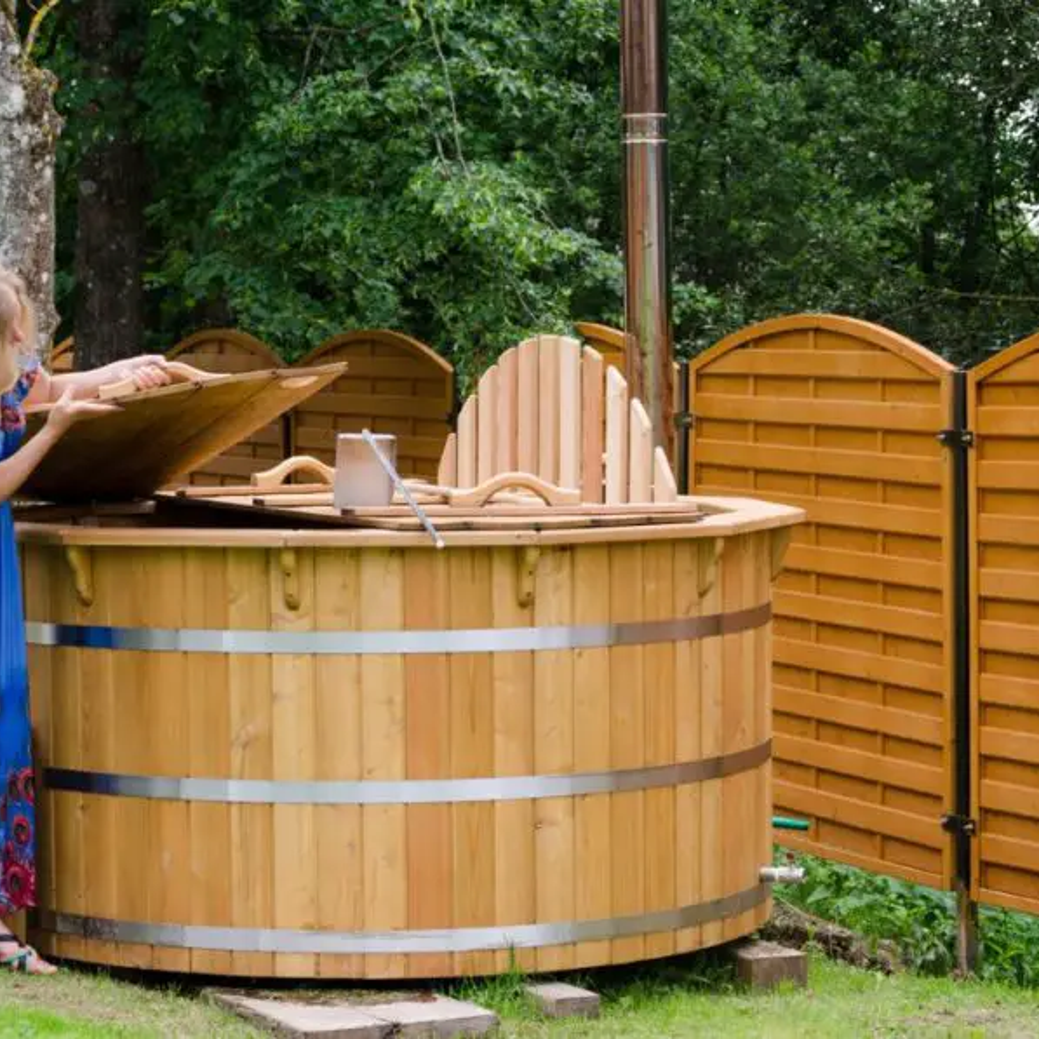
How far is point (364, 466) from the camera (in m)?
6.484
